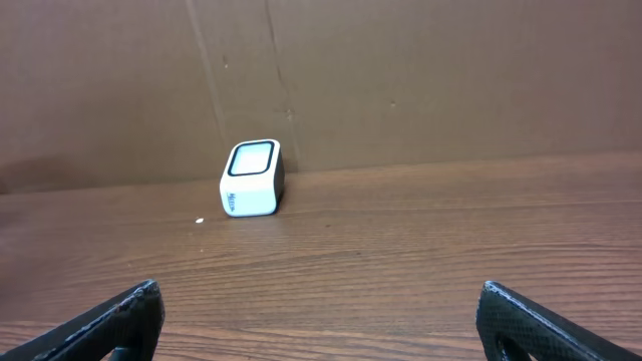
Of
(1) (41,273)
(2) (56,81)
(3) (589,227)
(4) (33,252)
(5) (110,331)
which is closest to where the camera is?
(5) (110,331)

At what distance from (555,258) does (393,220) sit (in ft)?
0.619

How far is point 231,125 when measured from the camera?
0.648 metres

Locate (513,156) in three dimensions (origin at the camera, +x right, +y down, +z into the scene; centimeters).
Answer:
(35.0, -4.0, 58.1)

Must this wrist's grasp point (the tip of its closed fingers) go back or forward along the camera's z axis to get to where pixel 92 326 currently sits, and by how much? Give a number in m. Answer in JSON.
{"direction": "back", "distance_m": 0.027}

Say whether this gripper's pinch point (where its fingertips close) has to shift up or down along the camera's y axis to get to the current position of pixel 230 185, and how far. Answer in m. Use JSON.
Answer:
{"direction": "up", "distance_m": 0.025}

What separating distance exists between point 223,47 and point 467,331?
564 millimetres

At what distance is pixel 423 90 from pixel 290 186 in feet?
0.957

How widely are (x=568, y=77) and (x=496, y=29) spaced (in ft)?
0.463

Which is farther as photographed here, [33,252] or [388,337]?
[33,252]

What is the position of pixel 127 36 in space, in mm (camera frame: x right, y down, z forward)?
(-355, -266, 602)

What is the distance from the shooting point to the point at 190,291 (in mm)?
388

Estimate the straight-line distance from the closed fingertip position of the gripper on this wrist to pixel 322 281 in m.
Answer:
0.288

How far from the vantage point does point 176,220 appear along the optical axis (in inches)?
21.88

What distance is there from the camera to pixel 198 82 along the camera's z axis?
0.619m

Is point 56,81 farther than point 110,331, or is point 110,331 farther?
point 56,81

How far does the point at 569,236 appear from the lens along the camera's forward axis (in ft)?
1.237

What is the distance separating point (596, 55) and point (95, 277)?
0.800m

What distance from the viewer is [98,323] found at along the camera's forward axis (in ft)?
0.227

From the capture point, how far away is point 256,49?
0.576 m

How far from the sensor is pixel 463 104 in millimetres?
557

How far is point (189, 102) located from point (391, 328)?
1.808ft

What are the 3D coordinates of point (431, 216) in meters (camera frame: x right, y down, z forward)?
(0.160, 0.052, 0.456)

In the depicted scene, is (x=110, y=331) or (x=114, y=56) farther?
(x=114, y=56)

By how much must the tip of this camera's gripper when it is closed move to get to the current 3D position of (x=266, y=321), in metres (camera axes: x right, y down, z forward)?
(-0.052, 0.110, 0.235)

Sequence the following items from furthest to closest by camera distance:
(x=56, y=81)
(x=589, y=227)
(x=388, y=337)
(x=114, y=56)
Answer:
(x=56, y=81) > (x=114, y=56) > (x=589, y=227) > (x=388, y=337)

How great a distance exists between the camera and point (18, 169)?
31.10 inches
